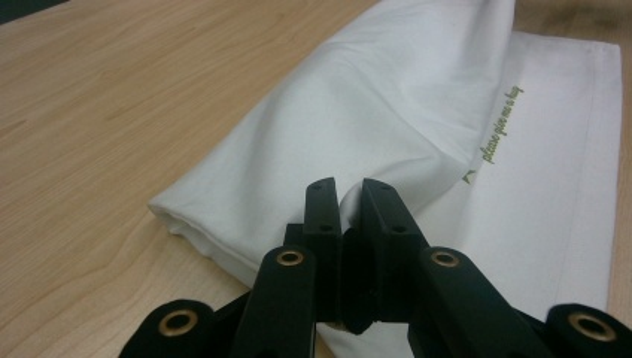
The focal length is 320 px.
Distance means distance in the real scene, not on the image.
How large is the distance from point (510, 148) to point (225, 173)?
183 millimetres

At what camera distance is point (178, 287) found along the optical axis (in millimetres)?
158

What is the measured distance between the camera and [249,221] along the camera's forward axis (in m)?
0.137

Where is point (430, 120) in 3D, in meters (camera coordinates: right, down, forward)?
(0.068, -0.035, 0.192)

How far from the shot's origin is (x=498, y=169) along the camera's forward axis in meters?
0.203

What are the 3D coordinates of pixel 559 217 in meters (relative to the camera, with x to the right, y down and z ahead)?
(0.136, 0.021, 0.179)

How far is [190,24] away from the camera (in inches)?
13.57

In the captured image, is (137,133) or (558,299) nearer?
(558,299)

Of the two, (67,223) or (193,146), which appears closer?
(67,223)

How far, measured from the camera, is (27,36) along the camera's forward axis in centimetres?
33.4

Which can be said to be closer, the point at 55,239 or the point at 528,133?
the point at 55,239

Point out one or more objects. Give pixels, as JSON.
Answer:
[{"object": "fabric", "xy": [388, 111]}]

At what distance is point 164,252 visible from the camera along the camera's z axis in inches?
6.69

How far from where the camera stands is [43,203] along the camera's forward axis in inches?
7.58

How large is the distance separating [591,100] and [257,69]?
267 mm

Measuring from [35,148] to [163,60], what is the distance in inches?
5.01

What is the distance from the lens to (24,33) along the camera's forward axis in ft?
1.112

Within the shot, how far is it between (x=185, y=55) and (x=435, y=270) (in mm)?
309
